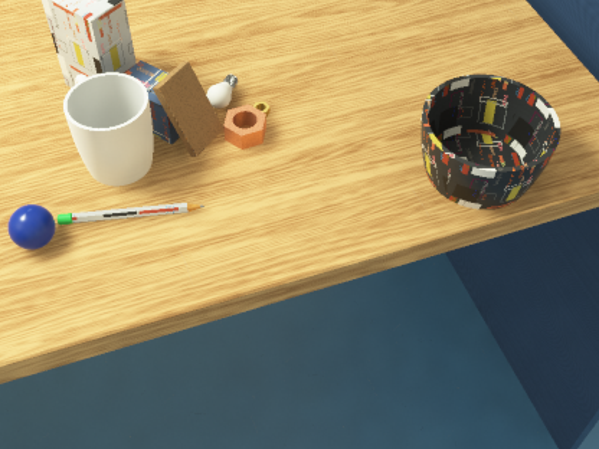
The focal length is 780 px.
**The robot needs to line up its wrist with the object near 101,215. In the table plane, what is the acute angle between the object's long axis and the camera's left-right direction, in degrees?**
approximately 7°

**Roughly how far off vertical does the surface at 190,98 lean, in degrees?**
approximately 27°

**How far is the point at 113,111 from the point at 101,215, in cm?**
approximately 10.9 centimetres

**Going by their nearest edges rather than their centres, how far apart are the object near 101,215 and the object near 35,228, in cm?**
approximately 0.7 centimetres

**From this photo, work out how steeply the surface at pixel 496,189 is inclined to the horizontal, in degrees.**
approximately 81°

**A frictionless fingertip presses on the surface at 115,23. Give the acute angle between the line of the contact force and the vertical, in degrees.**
approximately 90°

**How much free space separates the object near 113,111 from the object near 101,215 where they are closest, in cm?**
approximately 3.2 centimetres

